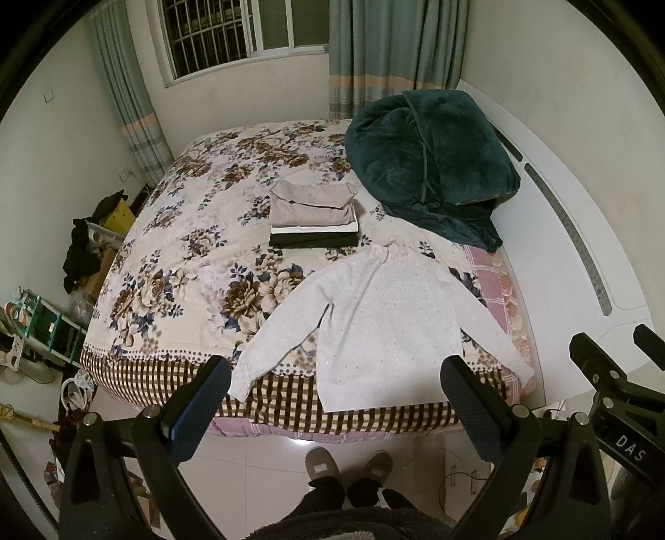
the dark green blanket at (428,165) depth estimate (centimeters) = 93.9
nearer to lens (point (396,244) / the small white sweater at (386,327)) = small white sweater at (386,327)
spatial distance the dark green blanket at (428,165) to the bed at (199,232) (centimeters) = 99.5
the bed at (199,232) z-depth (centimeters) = 95.3
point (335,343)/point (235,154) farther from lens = point (235,154)
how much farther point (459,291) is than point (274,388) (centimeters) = 14.3
